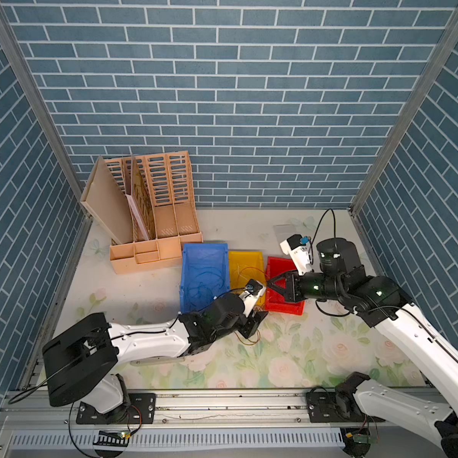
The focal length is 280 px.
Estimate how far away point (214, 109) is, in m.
0.935
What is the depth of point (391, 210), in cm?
103.7
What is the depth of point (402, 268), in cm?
98.1
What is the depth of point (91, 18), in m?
0.743
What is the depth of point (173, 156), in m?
1.044
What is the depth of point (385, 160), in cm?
106.6
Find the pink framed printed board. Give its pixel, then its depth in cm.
(137, 200), 90.4 cm
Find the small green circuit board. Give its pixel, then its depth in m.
(363, 439), 0.717 m
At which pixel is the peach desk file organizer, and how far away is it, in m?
(166, 181), 1.116 m
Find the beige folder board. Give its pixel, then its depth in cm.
(103, 193), 99.0 cm
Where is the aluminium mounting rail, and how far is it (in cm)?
(187, 423), 73.7 cm
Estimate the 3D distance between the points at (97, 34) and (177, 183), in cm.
53.8
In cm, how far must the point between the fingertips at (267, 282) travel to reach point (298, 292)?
10.4
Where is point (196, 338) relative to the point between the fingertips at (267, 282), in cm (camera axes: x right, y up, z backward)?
-17.2, -10.1, 10.7
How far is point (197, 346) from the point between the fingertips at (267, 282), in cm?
23.2
